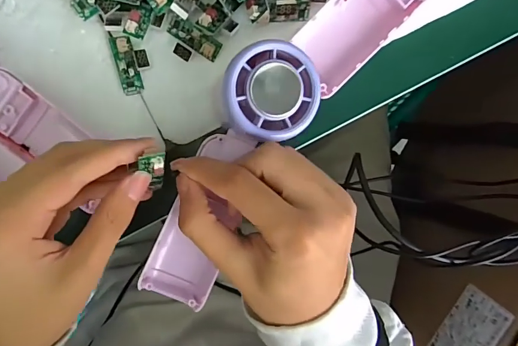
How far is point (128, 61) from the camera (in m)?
0.26
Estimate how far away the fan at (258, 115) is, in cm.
22.7
